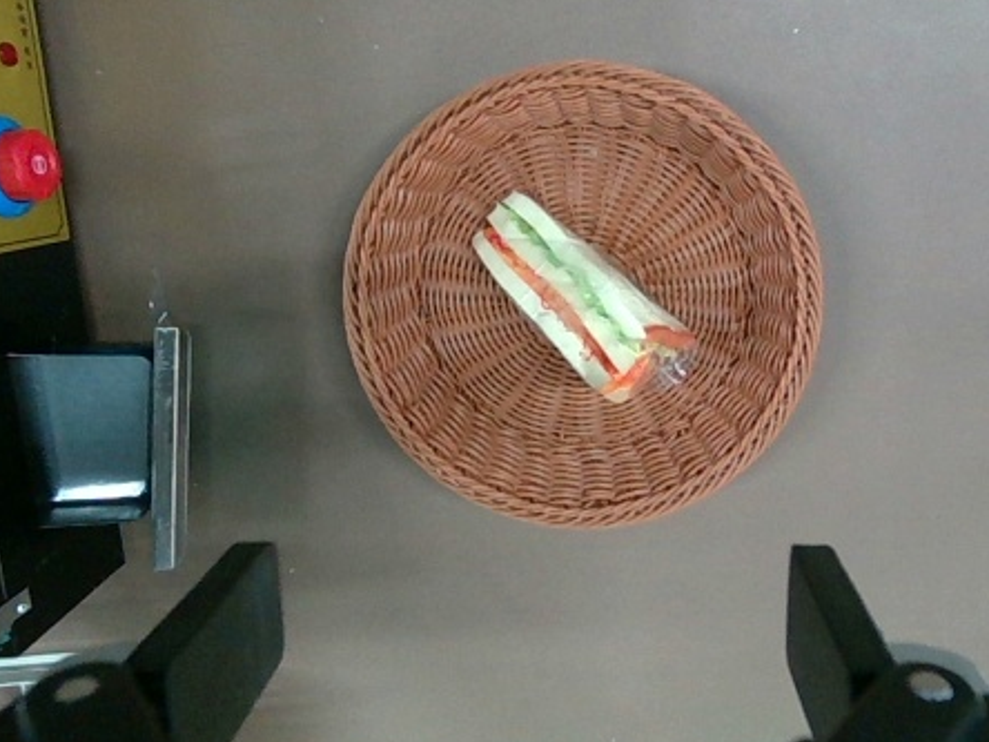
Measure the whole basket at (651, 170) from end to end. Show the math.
Real size ≈ 29.2 cm
Opposite edges: (372, 401), (797, 189)
Size in the image = sqrt((797 - 372)^2 + (401 - 189)^2) = 475 px
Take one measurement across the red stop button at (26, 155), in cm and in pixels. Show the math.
Real size ≈ 4.1 cm
Opposite edges: (26, 130), (26, 201)
Size in the image = 201 - 130 = 71 px
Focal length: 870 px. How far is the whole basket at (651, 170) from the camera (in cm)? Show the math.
Depth = focal length * real size / size in the image = 870 * 29.2 / 475 = 53.5 cm
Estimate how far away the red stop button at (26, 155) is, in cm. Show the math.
Depth = focal length * real size / size in the image = 870 * 4.1 / 71 = 50.2 cm
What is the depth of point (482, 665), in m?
0.646
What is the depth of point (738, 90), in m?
0.553
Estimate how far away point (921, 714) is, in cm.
10.0
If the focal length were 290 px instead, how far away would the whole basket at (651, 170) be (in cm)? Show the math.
Depth = focal length * real size / size in the image = 290 * 29.2 / 475 = 17.8 cm
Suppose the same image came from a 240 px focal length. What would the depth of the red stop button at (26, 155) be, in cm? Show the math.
Depth = focal length * real size / size in the image = 240 * 4.1 / 71 = 13.9 cm
